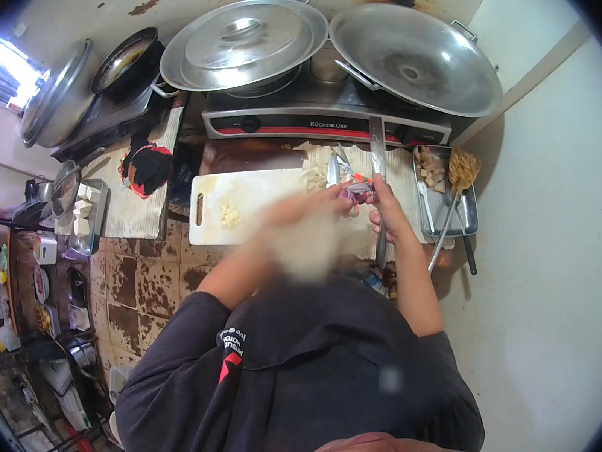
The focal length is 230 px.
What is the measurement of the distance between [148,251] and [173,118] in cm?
120.1

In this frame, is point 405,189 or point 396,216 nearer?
point 396,216

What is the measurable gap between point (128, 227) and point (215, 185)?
12.15 inches

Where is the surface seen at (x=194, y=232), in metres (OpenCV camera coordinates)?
(-0.295, 0.016, 0.597)

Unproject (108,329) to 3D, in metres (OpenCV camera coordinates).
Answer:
(-1.760, 0.919, 1.407)

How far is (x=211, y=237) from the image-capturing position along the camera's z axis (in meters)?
0.595

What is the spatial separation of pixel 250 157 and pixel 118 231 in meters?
0.481

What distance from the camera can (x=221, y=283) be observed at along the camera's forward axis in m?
0.328

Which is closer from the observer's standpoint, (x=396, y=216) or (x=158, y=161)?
(x=396, y=216)

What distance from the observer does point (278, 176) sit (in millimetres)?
602

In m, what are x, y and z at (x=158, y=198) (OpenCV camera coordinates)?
(-0.400, -0.080, 0.560)

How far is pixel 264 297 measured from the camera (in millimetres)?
283

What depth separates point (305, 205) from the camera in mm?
389

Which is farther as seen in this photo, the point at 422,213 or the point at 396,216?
the point at 422,213

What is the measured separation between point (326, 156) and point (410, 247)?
356 millimetres

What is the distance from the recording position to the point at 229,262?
1.158 feet

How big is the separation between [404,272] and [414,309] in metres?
0.067

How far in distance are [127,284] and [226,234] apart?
4.904ft

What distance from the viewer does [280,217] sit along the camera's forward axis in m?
0.376

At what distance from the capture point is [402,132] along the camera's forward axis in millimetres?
561

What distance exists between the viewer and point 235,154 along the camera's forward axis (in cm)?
63.2
